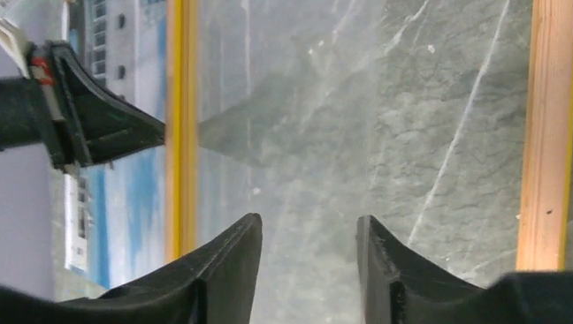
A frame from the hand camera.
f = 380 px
distance from camera to the spot at (57, 125)? ~33.0 centimetres.
If I'm looking through this camera, how far away is the spot at (378, 259)? ~9.5 centimetres.
Tell me which of the spot at (370, 128) and the spot at (530, 41) is more distant from the lens. The spot at (370, 128).
